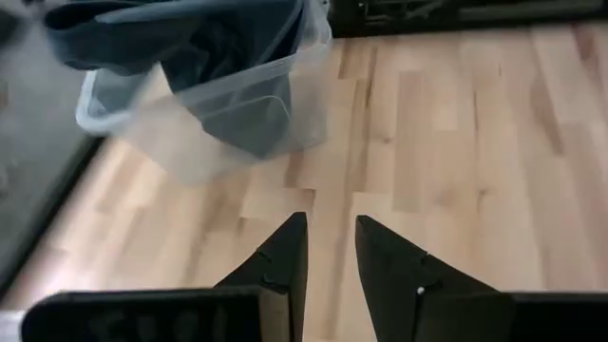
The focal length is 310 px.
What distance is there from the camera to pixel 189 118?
12.04 inches

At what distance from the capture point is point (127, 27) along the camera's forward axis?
0.24 m

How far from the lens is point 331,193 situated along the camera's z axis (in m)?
0.36

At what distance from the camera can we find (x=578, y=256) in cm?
27.0

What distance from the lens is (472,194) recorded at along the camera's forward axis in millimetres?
319

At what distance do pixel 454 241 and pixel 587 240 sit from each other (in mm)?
112

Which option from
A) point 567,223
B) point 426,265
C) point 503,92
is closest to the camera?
point 426,265

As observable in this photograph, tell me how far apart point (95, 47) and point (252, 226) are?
224 millimetres

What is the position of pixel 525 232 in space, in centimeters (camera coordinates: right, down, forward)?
(20.8, 5.5, 29.0)

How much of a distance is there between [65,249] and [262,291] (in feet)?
1.57

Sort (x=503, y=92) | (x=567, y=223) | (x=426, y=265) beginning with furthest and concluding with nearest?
(x=503, y=92)
(x=567, y=223)
(x=426, y=265)

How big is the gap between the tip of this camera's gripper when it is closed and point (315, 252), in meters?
0.22

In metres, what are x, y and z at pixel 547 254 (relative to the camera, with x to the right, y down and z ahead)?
(0.219, 0.073, 0.277)

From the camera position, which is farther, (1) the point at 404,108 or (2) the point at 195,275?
(1) the point at 404,108

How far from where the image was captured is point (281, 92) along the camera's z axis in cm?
31.1

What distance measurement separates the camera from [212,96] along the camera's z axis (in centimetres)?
28.1

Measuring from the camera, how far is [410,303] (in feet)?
0.21

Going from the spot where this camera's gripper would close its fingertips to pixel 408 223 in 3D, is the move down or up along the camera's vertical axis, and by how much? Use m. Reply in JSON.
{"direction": "down", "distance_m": 0.032}

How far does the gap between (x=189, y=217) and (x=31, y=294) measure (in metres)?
0.21

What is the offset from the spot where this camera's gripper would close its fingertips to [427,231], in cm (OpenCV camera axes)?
(11.2, 3.9, 20.0)

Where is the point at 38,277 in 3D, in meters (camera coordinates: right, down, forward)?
(-0.335, 0.130, 0.380)

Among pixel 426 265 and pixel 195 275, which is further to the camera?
pixel 195 275

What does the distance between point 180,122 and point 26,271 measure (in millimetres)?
303

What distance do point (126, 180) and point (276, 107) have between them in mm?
260

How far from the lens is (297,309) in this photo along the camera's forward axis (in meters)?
0.08

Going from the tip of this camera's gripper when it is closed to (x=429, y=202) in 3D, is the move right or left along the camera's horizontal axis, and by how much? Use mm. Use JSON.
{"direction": "right", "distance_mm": 120}

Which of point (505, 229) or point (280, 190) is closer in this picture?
point (505, 229)
